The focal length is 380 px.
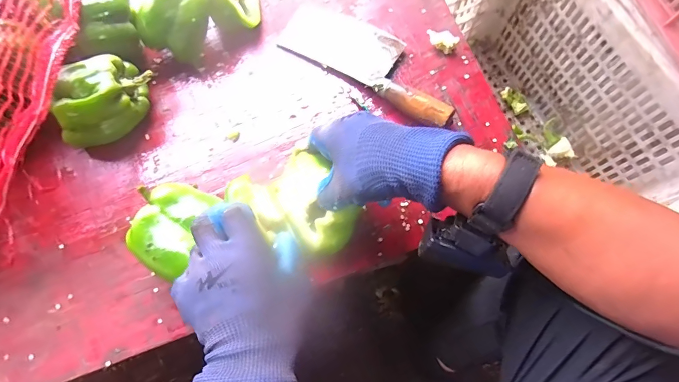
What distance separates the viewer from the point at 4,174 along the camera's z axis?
1.176 feet

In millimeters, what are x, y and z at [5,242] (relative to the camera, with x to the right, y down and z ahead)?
(-381, 60, 430)

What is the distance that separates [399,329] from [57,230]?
0.58 meters

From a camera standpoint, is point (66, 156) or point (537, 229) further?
point (66, 156)

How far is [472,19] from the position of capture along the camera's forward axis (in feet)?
2.70

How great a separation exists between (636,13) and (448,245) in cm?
55.3

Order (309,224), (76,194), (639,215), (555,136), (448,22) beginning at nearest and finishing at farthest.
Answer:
1. (639,215)
2. (309,224)
3. (76,194)
4. (448,22)
5. (555,136)

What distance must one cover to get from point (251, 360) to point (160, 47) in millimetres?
398

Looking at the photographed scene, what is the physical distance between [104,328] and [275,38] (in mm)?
403

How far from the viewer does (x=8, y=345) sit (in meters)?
0.40

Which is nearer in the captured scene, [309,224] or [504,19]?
[309,224]

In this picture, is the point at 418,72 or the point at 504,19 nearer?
the point at 418,72

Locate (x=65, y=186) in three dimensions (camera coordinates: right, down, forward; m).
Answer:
(-0.328, -0.005, 0.456)

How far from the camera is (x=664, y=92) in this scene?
0.56 meters

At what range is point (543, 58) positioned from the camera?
0.74 metres

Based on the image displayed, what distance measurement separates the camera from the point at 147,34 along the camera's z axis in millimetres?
460

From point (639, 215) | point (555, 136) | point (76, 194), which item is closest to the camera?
point (639, 215)

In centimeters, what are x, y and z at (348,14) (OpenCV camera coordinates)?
(1.3, -23.5, 51.8)

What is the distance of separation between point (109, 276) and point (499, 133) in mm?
485

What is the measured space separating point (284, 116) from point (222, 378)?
0.32 metres

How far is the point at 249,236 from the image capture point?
11.33 inches

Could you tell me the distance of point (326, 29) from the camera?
0.51 metres

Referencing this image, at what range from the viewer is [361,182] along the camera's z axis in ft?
1.04
